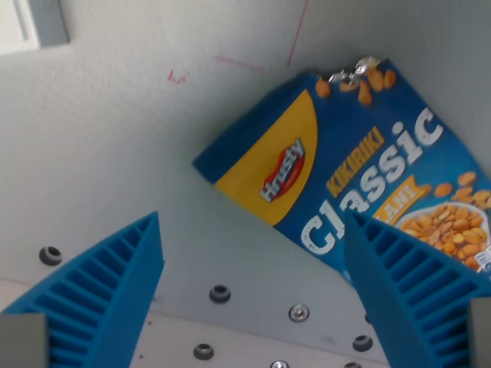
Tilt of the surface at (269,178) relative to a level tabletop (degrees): 3
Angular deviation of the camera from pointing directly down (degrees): 22
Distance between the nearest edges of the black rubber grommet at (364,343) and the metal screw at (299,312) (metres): 0.052
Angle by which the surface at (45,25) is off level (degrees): 89
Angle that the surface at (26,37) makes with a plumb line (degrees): 70
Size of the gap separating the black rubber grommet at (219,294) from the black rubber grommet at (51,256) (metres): 0.122
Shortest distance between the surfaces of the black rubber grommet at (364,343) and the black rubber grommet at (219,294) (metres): 0.120
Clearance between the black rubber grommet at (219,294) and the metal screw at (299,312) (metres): 0.053
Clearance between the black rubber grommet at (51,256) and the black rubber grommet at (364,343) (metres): 0.259
